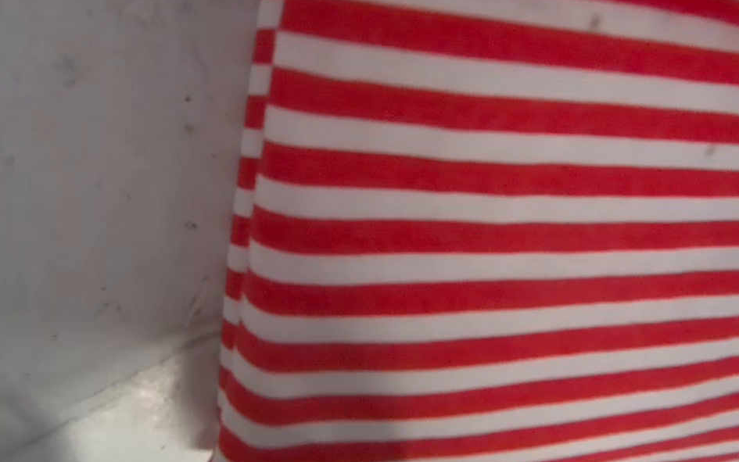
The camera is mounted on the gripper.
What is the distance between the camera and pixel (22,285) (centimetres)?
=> 7.6 cm
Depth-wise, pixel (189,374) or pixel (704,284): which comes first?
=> pixel (189,374)
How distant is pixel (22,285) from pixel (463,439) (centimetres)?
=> 9.4 cm
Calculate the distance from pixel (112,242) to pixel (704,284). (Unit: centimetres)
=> 12.2 cm
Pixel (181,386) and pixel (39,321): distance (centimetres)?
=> 2.9 cm
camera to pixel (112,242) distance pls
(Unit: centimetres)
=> 8.2 cm
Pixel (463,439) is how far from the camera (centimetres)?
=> 12.1 cm
